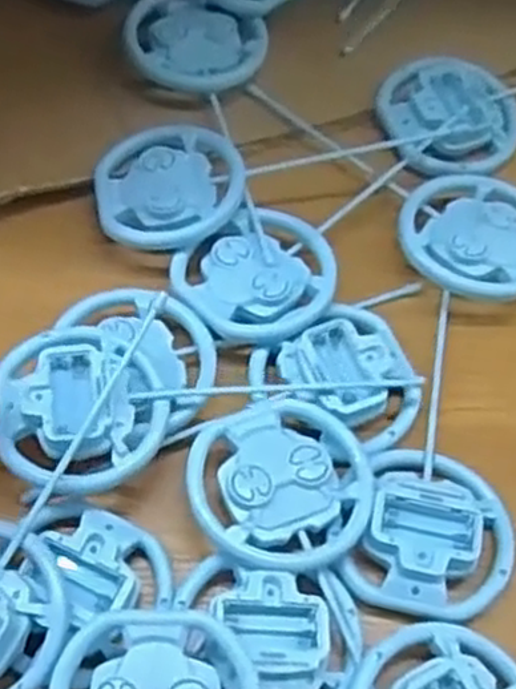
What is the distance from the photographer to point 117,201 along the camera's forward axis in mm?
604

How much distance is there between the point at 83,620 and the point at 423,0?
53.6cm

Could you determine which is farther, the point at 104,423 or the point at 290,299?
the point at 290,299

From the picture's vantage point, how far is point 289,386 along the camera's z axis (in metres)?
0.55

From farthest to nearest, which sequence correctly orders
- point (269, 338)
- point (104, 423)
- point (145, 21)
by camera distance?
point (145, 21) → point (269, 338) → point (104, 423)

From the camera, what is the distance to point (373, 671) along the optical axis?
1.510ft

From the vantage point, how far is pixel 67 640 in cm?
44.7

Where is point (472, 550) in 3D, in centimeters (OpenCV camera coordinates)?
(11.4, 11.1, 49.6)

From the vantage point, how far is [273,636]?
0.47m

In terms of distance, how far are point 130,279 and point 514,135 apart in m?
0.29

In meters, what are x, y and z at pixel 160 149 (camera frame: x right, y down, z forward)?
(-0.067, -0.130, 0.621)

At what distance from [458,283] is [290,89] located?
20.5cm

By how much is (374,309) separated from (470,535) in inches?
6.51

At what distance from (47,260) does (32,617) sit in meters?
0.26

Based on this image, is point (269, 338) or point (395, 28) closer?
point (269, 338)

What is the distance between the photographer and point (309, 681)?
464mm

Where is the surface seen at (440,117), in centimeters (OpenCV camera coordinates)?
(12.5, -15.5, 66.3)

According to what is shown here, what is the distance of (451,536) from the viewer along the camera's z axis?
50.1 centimetres

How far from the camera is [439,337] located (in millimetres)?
588

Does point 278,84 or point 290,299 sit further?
point 278,84

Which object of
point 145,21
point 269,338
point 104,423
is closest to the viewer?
point 104,423

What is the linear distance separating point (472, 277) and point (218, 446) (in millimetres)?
197

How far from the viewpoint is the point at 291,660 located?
46.2 centimetres
